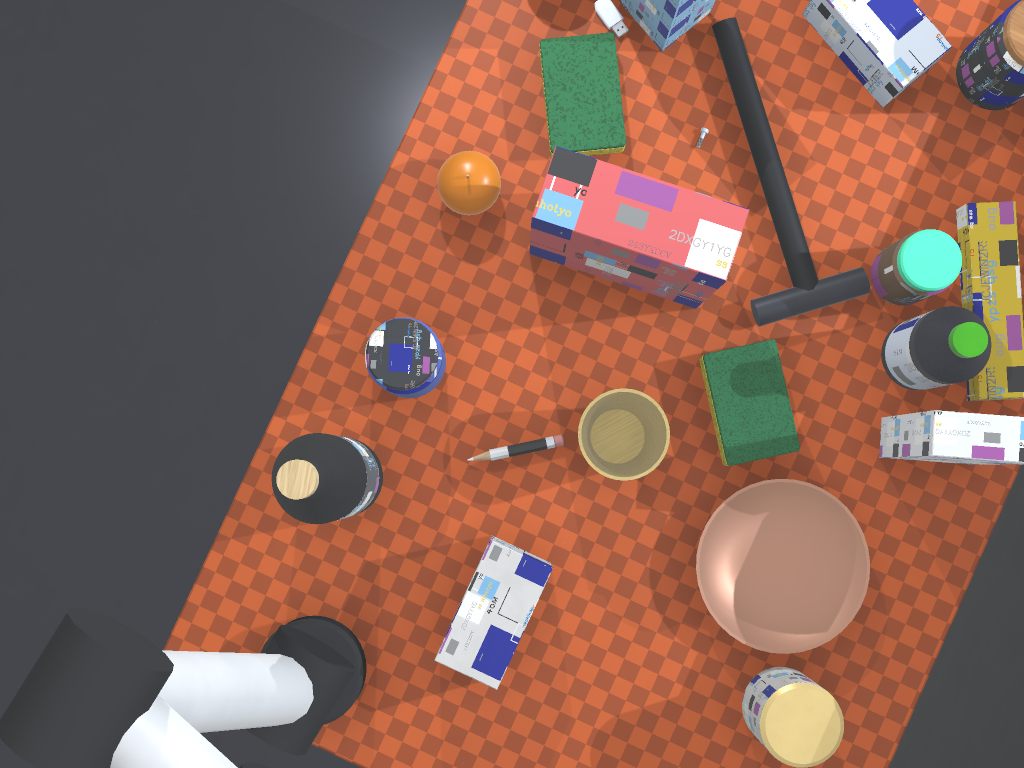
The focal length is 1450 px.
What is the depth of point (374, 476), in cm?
131.0
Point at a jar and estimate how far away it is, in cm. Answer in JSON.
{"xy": [405, 357], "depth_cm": 130.0}
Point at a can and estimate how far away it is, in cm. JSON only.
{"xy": [793, 717], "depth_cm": 127.3}
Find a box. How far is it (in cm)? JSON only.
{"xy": [994, 294], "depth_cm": 136.8}
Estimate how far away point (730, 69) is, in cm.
139.7
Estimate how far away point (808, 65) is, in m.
1.418
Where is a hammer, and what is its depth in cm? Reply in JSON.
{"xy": [779, 198], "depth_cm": 138.5}
